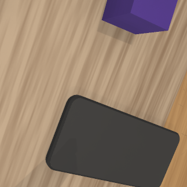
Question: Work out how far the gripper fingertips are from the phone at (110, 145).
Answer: About 5 inches straight-line.

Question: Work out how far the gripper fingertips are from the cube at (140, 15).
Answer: About 5 inches straight-line.

